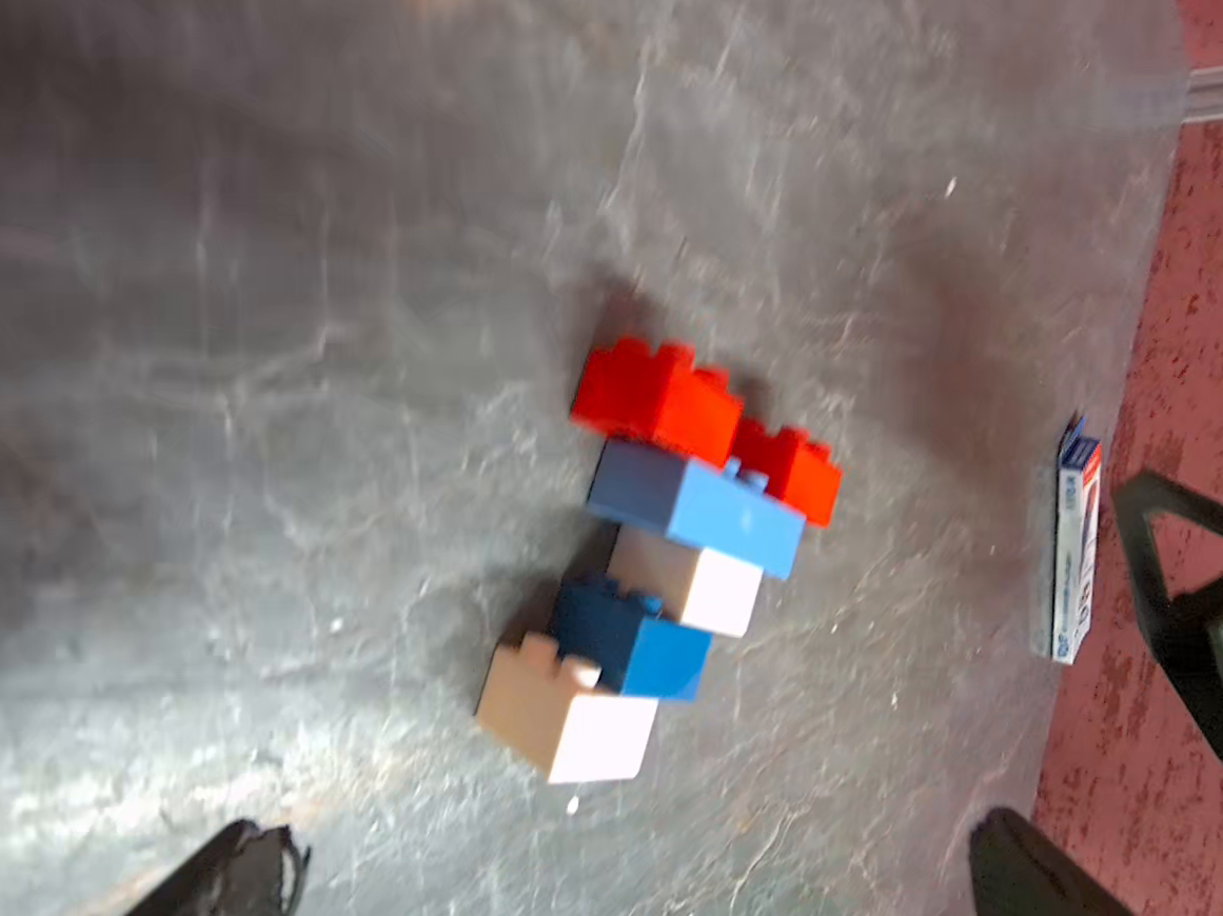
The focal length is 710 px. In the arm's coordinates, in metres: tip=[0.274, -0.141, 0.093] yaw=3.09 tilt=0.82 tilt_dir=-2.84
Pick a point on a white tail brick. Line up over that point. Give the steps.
White tail brick: at (568, 718)
Spot straight below the gripper: (340, 634)
Gap right in the image: about 0.039 m
Gap up in the image: about -0.024 m
Image right, in the arm's axes = (cos(yaw), sin(yaw)) = (cos(3.09), sin(3.09)) = (-0.999, 0.052)
Image up, in the arm's axes = (-sin(yaw), cos(yaw)) = (-0.052, -0.999)
Move = gap right * image right + gap up * image up = 0.039 * (-0.999, 0.052) + (-0.024) * (-0.052, -0.999) = (-0.038, 0.026) m
New position = tip + move = (0.274, -0.141) + (-0.038, 0.026) = (0.236, -0.115) m
Length of the move = sqrt((-0.038)^2 + 0.026^2) = 0.046 m
Lined up before moving (within 0.02 m)? 0.046 >= 0.02, so no
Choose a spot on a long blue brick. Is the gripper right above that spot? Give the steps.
Long blue brick: at (694, 502)
Spot straight below the gripper: (340, 634)
Gap right in the image: about 0.081 m
Gap up in the image: about 0.017 m
Image right, in the arm's axes = (cos(yaw), sin(yaw)) = (cos(3.09), sin(3.09)) = (-0.999, 0.052)
Image up, in the arm's axes = (-sin(yaw), cos(yaw)) = (-0.052, -0.999)
Move = gap right * image right + gap up * image up = 0.081 * (-0.999, 0.052) + 0.017 * (-0.052, -0.999) = (-0.082, -0.013) m
New position = tip + move = (0.274, -0.141) + (-0.082, -0.013) = (0.192, -0.154) m
Length of the move = sqrt((-0.082)^2 + (-0.013)^2) = 0.083 m
Lined up (within 0.02 m)? 0.083 >= 0.02, so no
